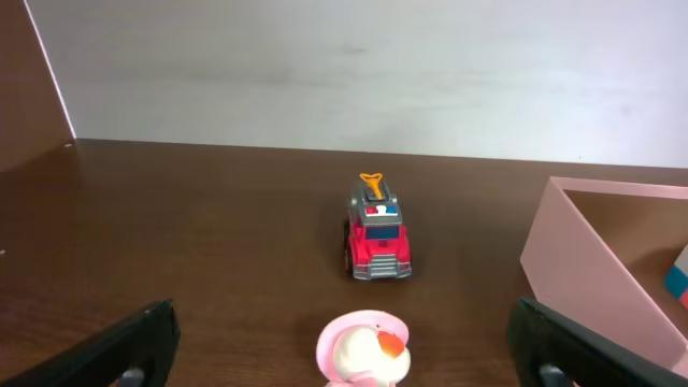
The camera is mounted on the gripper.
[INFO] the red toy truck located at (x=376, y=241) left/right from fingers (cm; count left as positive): -3.1
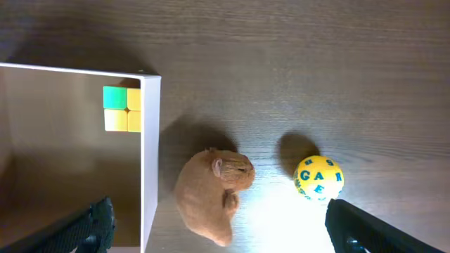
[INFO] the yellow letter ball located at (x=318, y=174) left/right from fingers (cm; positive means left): -12.2
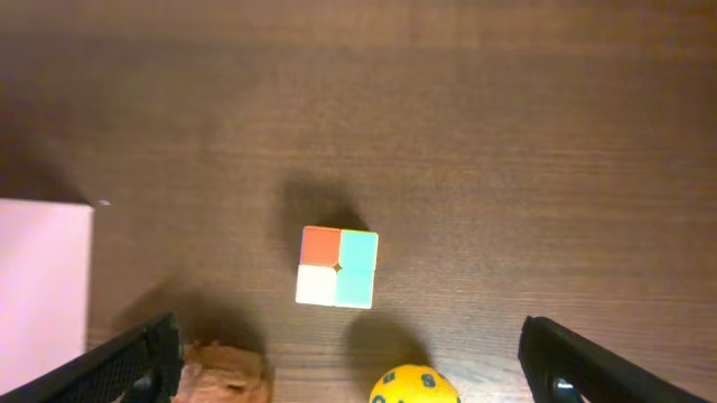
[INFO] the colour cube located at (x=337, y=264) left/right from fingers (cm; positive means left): 1.2
